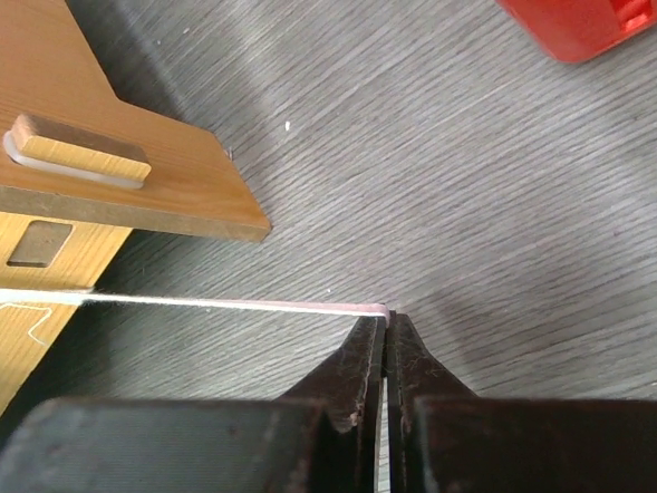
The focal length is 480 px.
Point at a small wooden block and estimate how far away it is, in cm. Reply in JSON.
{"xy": [52, 142], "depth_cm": 13.1}
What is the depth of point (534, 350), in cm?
15.0
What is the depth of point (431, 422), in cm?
3.4
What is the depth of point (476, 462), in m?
0.032
